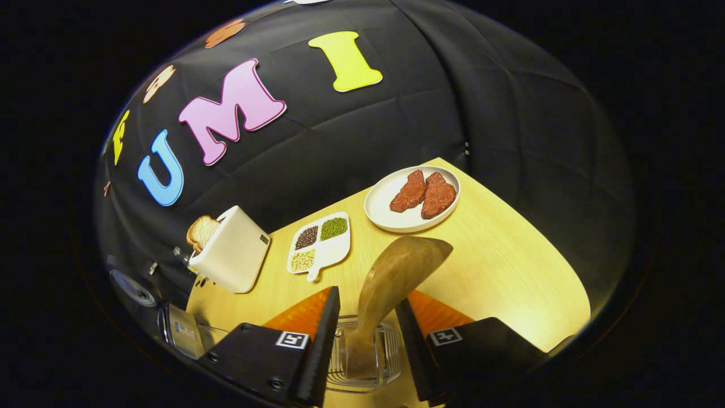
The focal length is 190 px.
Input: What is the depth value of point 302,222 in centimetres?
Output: 50.0 cm
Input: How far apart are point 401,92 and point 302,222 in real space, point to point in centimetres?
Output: 59.3 cm
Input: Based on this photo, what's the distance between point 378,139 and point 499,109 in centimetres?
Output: 48.3 cm
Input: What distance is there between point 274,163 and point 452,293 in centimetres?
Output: 59.0 cm
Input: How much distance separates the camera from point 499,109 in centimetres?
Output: 40.5 cm
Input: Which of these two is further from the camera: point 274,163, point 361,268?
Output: point 274,163
